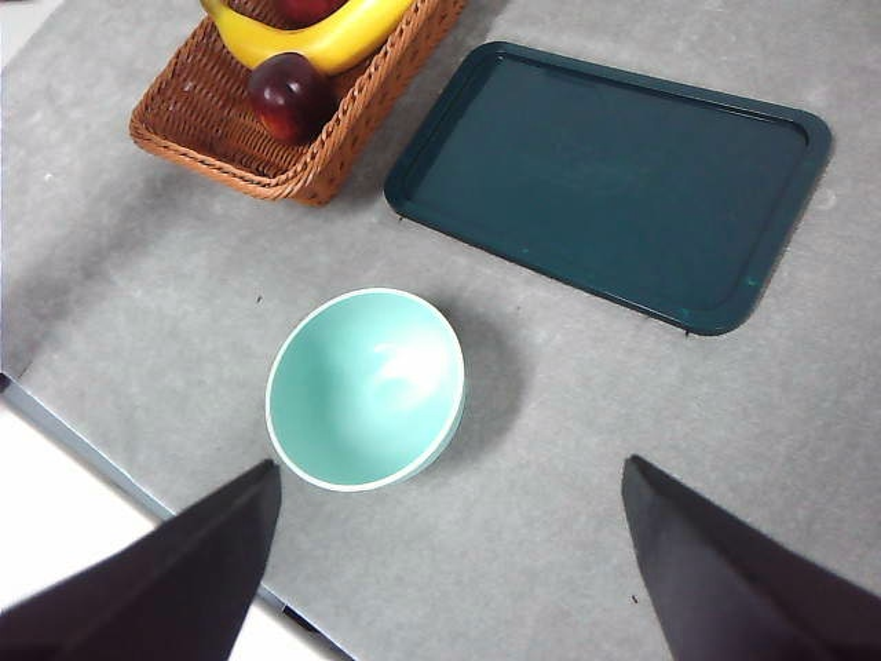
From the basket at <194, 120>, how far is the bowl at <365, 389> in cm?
29.1 cm
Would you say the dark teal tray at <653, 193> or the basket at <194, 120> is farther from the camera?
the basket
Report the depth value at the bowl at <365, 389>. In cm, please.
40.3 cm
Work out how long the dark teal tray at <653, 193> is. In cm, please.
26.7 cm
